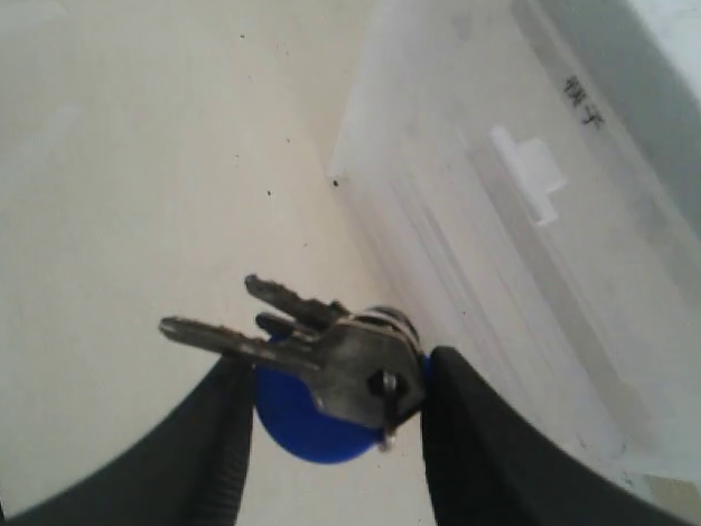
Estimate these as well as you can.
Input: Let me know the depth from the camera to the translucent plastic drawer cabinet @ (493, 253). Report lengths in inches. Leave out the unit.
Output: 7.5
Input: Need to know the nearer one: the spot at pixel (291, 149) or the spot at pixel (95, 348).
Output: spot at pixel (95, 348)
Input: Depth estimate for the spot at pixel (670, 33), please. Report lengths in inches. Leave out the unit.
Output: 3.7
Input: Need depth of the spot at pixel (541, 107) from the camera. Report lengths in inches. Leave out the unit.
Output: 5.2
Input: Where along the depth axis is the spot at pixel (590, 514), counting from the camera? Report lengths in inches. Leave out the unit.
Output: 2.6
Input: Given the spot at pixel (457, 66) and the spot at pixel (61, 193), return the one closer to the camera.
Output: spot at pixel (457, 66)
